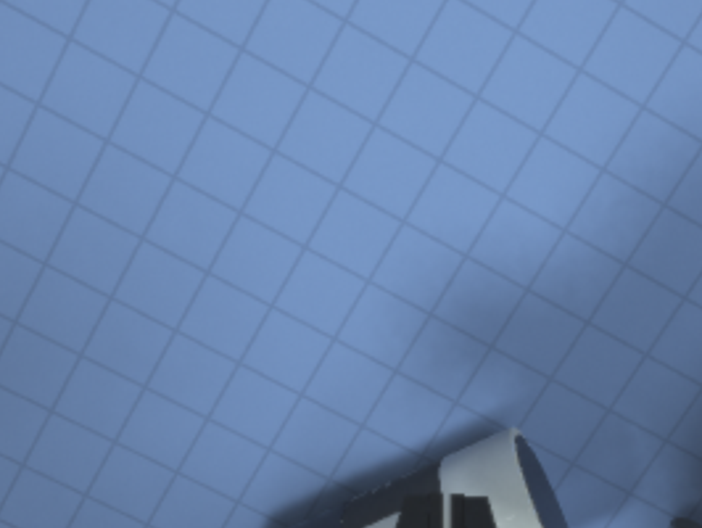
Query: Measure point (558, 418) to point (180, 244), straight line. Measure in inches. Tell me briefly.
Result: Estimated: 2.6in.
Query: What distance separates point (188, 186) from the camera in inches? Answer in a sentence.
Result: Its depth is about 5.2in.
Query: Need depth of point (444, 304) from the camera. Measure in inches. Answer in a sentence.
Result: The depth is 5.3in.
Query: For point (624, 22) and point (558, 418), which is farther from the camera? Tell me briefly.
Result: point (558, 418)
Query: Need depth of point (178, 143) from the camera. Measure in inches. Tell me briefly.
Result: Roughly 5.1in from the viewpoint.
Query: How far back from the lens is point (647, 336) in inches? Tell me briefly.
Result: Looks like 5.2in.
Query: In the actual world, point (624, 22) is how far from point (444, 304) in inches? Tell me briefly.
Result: Straight line: 2.0in.
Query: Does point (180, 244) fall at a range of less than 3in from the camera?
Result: No
